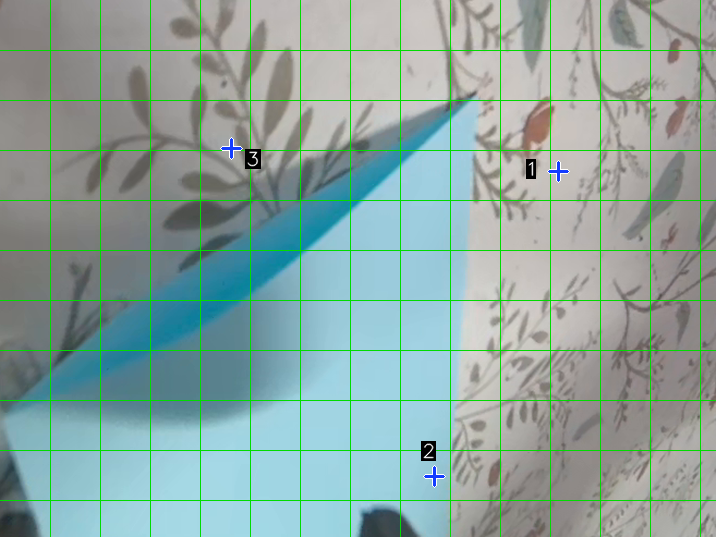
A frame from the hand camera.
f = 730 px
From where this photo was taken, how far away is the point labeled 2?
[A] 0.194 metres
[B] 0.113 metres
[A]
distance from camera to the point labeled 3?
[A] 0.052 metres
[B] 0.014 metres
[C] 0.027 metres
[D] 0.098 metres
[D]
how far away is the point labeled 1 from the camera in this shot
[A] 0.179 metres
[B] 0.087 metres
[A]
